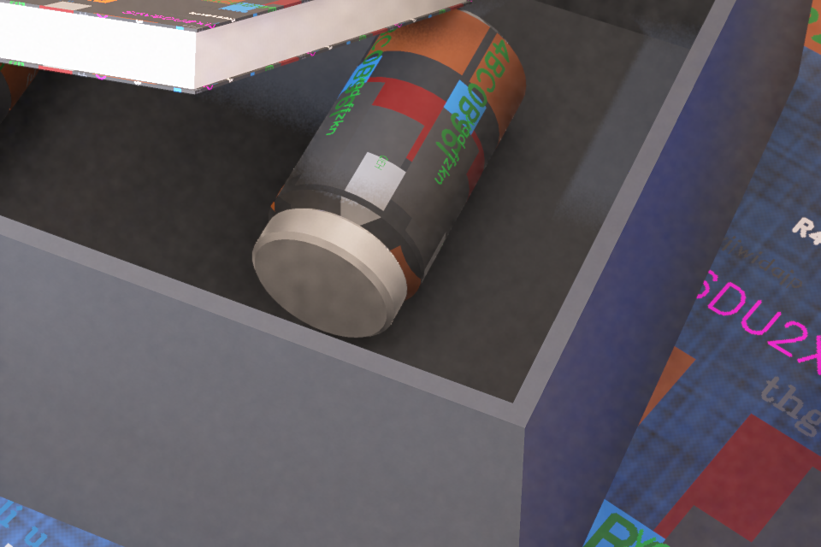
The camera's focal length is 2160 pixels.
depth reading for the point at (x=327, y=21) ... 71.1 cm
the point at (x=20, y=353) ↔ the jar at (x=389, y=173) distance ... 16.1 cm
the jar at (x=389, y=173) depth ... 76.7 cm
